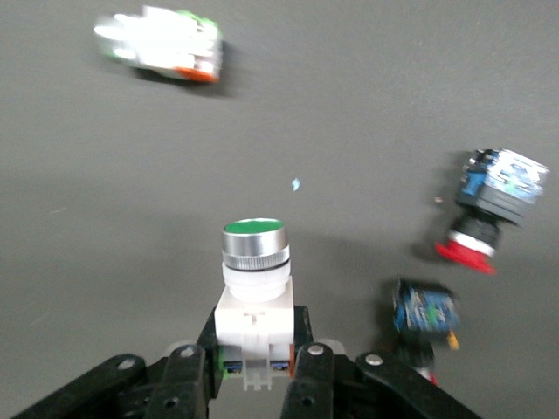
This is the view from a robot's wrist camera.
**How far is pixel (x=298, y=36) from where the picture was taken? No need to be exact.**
9in.

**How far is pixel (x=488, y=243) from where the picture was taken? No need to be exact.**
9in.

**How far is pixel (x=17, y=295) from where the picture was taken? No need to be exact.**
10in.

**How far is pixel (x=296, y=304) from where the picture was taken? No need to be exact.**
10in.

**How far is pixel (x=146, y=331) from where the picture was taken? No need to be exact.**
10in.

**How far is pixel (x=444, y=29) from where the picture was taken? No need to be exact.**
9in.

